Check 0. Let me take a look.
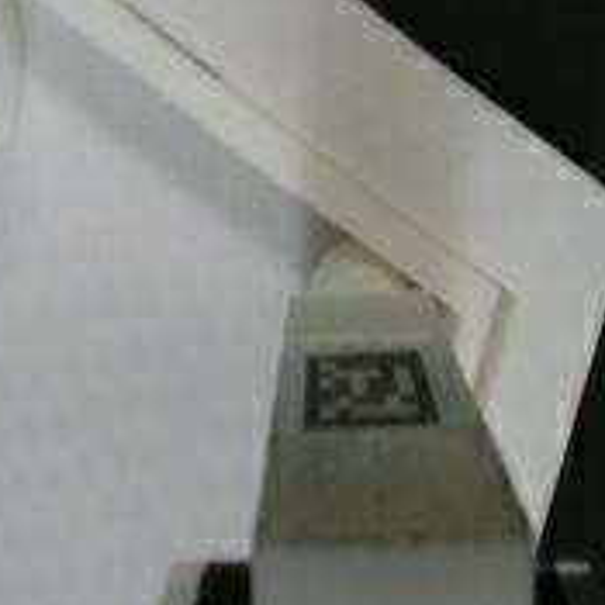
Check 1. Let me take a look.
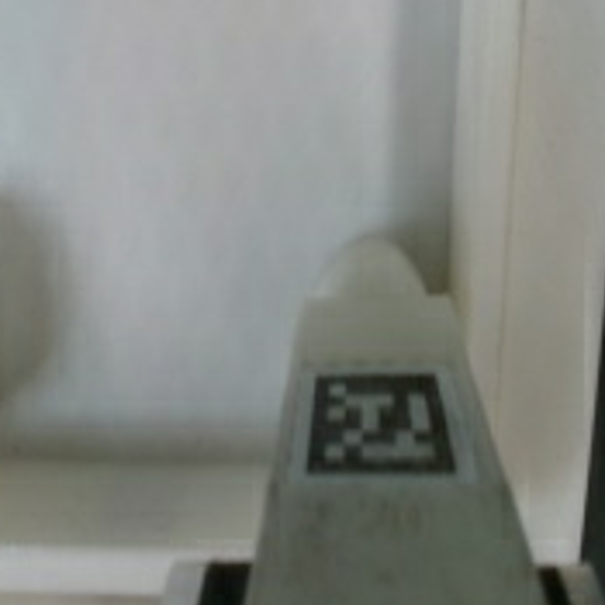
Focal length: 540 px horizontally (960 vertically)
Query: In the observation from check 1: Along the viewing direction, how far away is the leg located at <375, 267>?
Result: 12.6 centimetres
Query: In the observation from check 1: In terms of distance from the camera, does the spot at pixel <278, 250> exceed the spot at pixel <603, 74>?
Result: yes
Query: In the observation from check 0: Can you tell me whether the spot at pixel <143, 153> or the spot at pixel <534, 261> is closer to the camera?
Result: the spot at pixel <534, 261>
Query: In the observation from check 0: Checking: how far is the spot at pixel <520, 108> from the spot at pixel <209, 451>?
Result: 10.3 centimetres
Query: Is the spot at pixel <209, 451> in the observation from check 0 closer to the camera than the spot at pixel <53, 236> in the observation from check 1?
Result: no
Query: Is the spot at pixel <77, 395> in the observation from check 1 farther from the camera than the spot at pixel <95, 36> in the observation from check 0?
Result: yes
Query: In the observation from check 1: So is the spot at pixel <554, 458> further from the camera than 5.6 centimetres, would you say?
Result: yes
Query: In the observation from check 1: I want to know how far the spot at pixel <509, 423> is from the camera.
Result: 11.4 centimetres
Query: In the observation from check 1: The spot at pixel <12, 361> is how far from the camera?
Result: 14.6 centimetres
